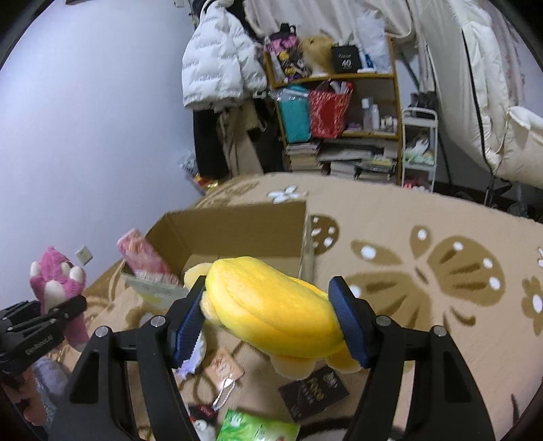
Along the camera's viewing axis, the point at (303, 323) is 0.082 m out.
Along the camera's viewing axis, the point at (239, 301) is 0.087 m out.
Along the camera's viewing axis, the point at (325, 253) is 0.336 m out.
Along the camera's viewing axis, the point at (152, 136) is 1.065 m out.
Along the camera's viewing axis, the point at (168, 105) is 1.076 m out.
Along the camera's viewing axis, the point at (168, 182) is 1.235 m out.
